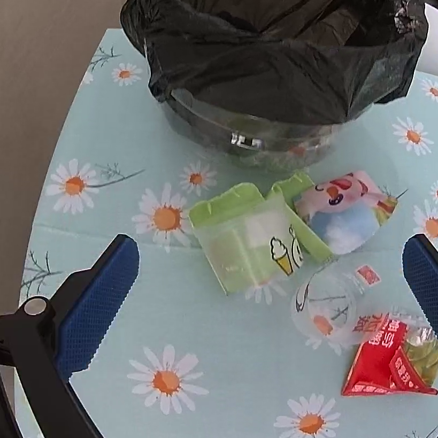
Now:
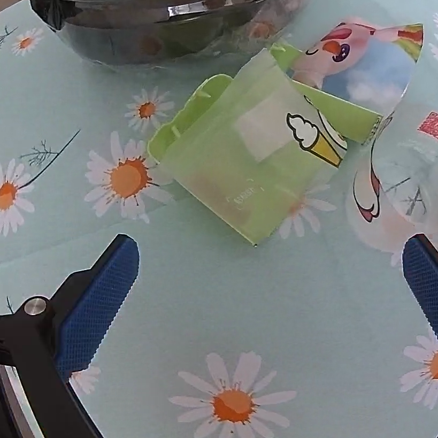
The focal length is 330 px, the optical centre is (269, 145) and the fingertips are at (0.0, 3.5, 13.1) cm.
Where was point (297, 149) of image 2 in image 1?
[270, 256]
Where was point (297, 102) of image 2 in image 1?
[283, 229]
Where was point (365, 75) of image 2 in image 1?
[342, 222]
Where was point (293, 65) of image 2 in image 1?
[303, 192]
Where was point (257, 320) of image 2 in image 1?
[207, 338]
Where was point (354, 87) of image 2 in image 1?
[332, 227]
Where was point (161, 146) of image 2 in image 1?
[197, 216]
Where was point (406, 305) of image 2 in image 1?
[302, 374]
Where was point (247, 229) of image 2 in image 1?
[226, 284]
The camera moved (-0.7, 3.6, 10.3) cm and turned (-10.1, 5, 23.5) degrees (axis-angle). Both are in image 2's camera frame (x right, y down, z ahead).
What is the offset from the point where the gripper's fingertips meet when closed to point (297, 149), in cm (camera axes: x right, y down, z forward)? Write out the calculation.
In image 1: (270, 256)
Lens distortion: too large to triangulate
Depth by eye: about 13.2 cm
Right of the camera = (x - centre x) * depth / focal length = (297 - 269) * 13.2 / 330 = 1.1 cm
Down from the camera = (y - centre y) * depth / focal length = (149 - 145) * 13.2 / 330 = 0.2 cm
From the fingertips = (right, down, depth) - fingertips = (1.1, 0.2, 13.2) - (0.0, 3.5, 13.1) = (1.1, -3.3, 0.1) cm
Between the fingers? no
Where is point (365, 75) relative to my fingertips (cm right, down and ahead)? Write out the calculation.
In image 1: (342, 222)
Lens distortion: too large to triangulate
Depth by eye: about 19.6 cm
Right of the camera: about 6.0 cm
Down from the camera: about -4.3 cm
From the fingertips = (right, down, depth) - fingertips = (6.0, -4.3, 19.6) - (0.0, 3.5, 13.1) = (6.0, -7.8, 6.5) cm
Between the fingers? no
